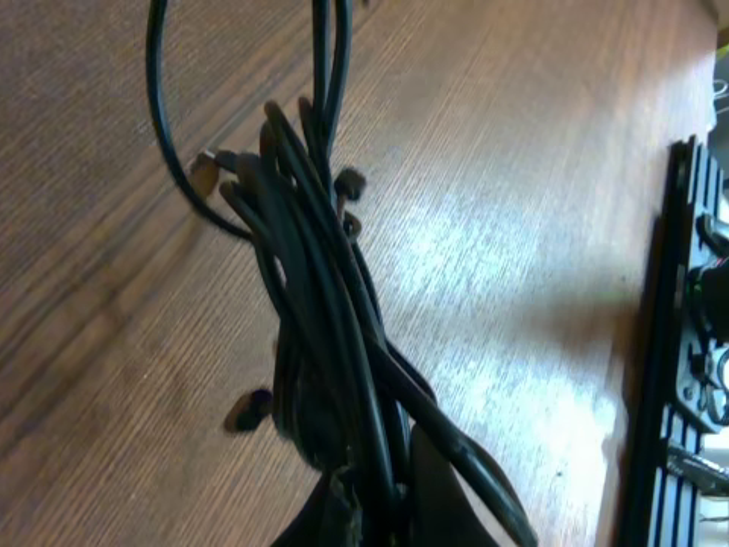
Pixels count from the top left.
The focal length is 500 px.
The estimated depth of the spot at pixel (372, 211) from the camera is 0.266 m.
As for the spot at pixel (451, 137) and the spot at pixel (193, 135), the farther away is the spot at pixel (451, 137).
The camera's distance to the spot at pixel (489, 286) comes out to 0.300 m.
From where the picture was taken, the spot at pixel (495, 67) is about 0.354 m away.
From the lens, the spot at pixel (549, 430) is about 0.300 m away.
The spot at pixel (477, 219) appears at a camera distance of 0.308 m.
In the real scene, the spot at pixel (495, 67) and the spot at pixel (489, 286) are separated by 0.169 m, point to point.
